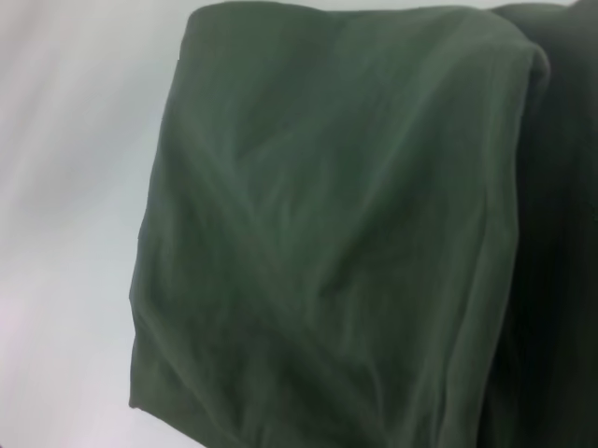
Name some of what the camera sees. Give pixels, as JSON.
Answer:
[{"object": "shirt", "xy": [336, 243]}]

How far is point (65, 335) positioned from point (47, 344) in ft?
0.07

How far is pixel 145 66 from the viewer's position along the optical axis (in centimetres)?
41.6

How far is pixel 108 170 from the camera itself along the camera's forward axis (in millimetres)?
409

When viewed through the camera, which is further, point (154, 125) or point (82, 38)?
point (82, 38)

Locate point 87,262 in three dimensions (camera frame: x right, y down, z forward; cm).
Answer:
(-15.1, 2.6, 39.6)

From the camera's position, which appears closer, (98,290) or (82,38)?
(98,290)

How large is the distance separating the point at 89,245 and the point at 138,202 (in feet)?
0.17

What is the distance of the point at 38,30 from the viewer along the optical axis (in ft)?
1.69

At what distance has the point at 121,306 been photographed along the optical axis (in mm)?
366

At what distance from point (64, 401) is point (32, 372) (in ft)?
0.14

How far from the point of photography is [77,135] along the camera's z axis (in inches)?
17.37

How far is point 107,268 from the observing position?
383 millimetres

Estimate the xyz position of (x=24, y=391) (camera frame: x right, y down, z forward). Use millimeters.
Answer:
(-195, 116, 399)

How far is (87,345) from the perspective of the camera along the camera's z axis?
375 mm

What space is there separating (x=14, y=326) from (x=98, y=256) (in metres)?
0.10

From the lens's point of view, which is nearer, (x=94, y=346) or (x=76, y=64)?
(x=94, y=346)

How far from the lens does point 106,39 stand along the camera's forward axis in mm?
453
